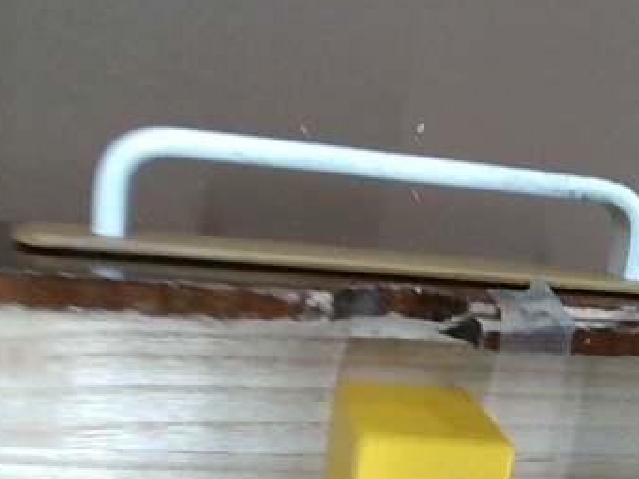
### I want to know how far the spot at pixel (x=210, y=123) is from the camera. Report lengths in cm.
approximately 34cm

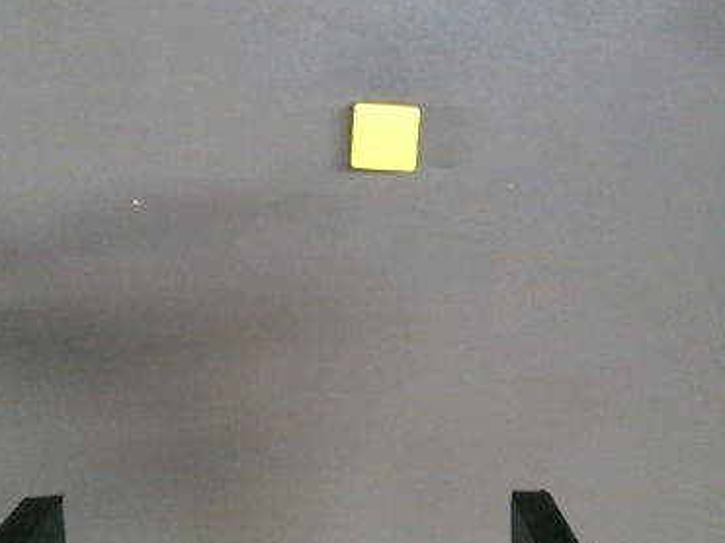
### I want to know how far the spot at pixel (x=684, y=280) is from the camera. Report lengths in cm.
approximately 65cm

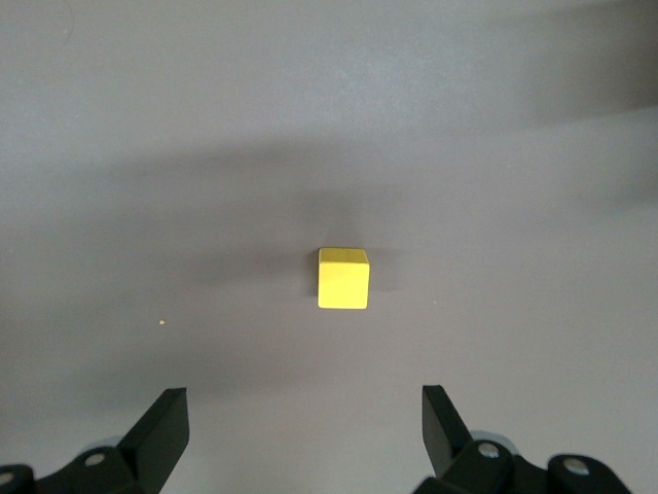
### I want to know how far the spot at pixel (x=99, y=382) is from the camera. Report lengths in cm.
approximately 47cm

